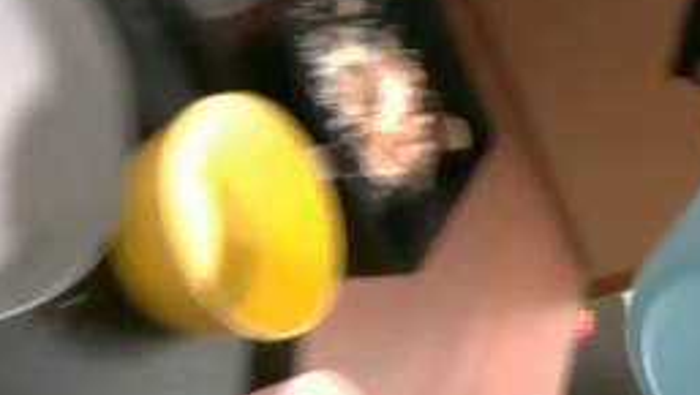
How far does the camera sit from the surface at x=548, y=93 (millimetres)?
1002 millimetres
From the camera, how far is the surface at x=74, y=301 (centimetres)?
40.2 centimetres
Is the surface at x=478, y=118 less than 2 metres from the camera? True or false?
true
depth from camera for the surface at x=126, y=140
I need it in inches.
17.7 inches
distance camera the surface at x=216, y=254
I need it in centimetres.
48.0 centimetres
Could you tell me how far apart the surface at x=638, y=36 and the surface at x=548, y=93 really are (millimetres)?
124 millimetres
